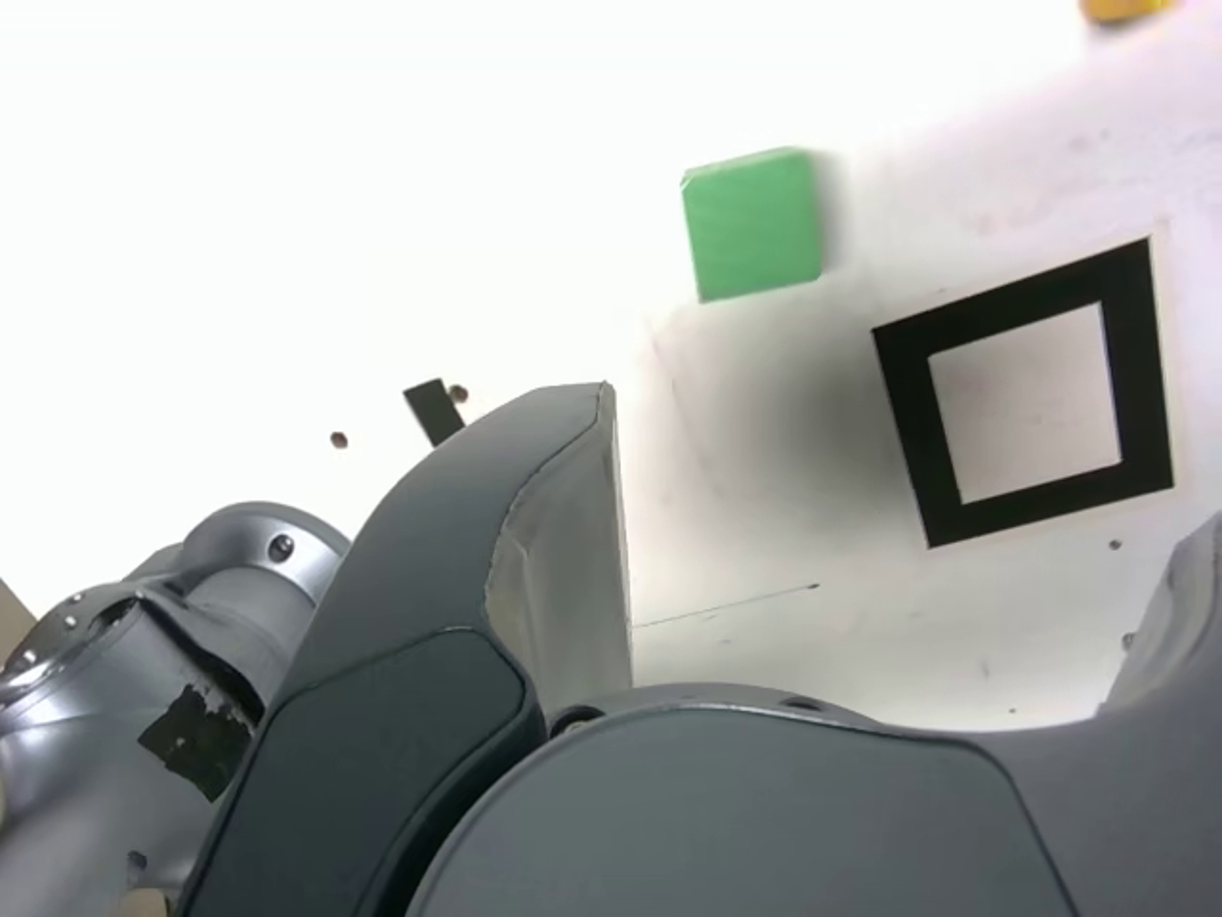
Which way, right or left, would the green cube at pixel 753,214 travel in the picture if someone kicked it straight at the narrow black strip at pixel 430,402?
left
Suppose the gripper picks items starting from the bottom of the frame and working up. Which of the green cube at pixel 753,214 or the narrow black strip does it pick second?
the green cube
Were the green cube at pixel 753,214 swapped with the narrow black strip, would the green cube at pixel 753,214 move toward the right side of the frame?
no
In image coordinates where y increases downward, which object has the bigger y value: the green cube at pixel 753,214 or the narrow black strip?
the narrow black strip
